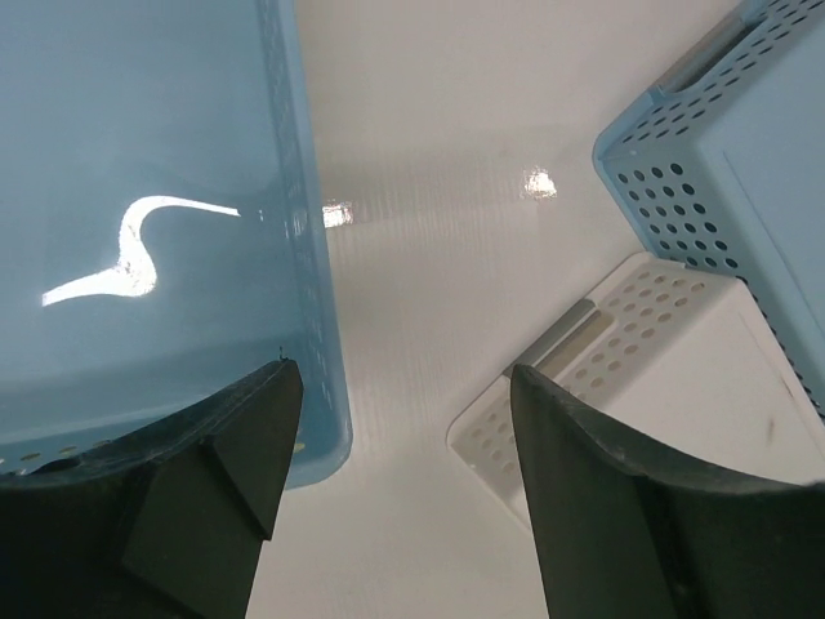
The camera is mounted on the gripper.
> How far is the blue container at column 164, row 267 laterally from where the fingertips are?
5.2 inches left
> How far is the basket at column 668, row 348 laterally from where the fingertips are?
5.8 inches right
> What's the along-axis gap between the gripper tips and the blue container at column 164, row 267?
4.1 inches
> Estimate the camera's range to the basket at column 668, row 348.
11.4 inches
